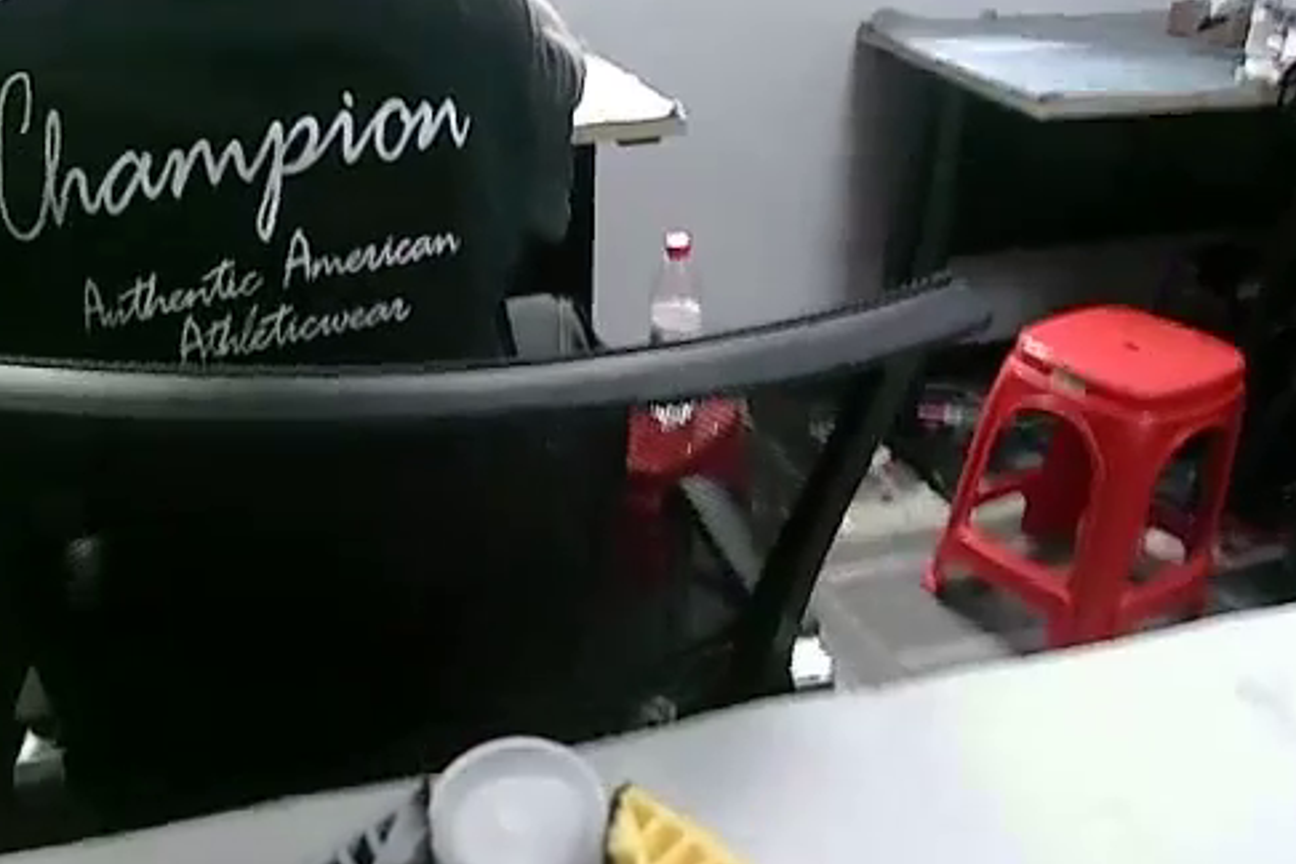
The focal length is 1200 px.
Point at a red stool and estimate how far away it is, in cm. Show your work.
Position in the image: (1100, 462)
Edges: (1048, 640), (1152, 314)
Apparent size = √((1152 − 1048)² + (640 − 314)²) = 342 px
True size ≈ 48.3 cm
Depth = focal length × true size ÷ apparent size = 1200 × 48.3 ÷ 342 = 169.5 cm
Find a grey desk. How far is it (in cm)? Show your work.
Position in the image: (1033, 62)
Edges: (910, 66), (1244, 66)
Apparent size = 1244 − 910 = 334 px
True size ≈ 50.9 cm
Depth = focal length × true size ÷ apparent size = 1200 × 50.9 ÷ 334 = 182.9 cm
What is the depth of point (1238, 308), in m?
2.11
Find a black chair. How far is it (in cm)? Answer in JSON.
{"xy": [369, 396], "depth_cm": 45.7}
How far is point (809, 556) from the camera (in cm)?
68.4
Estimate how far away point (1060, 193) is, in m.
2.08
